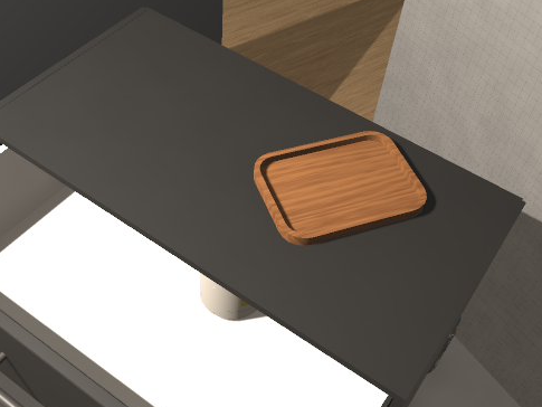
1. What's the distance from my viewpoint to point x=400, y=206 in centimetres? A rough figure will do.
68 centimetres
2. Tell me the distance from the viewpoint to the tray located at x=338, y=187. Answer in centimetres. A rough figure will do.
69 centimetres
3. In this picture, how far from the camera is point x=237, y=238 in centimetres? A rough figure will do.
64 centimetres
